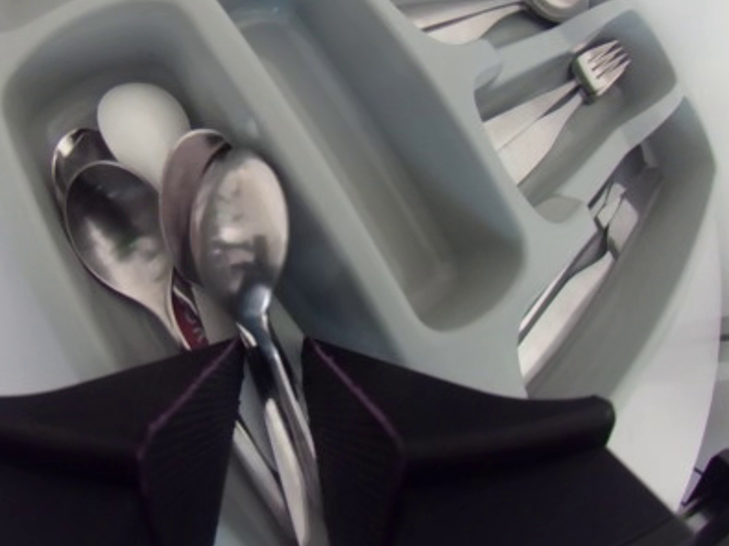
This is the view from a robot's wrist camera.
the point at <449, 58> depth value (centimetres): 11.3
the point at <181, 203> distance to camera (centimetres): 8.2
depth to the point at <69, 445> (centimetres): 3.5
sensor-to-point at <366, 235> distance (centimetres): 9.8
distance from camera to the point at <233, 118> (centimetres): 9.3
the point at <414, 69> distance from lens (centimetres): 10.8
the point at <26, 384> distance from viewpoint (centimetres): 9.1
